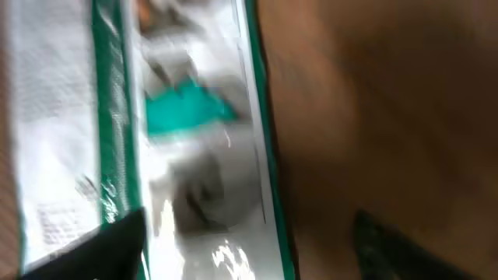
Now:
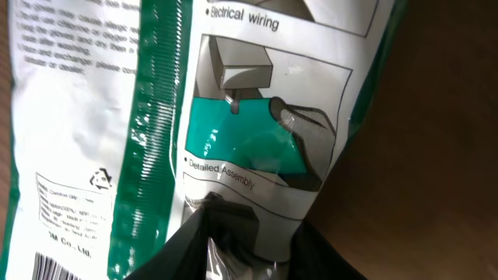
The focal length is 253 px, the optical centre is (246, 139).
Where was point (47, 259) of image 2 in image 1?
out of view
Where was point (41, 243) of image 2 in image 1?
out of view
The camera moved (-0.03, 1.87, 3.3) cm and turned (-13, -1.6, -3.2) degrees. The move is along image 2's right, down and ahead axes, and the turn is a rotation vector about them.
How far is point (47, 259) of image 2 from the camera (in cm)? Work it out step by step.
Match in image 1: out of view, so can't triangulate
Depth by eye ≈ 11.9 cm
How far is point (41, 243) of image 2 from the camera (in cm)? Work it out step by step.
Match in image 1: out of view, so can't triangulate
Depth by eye ≈ 11.9 cm
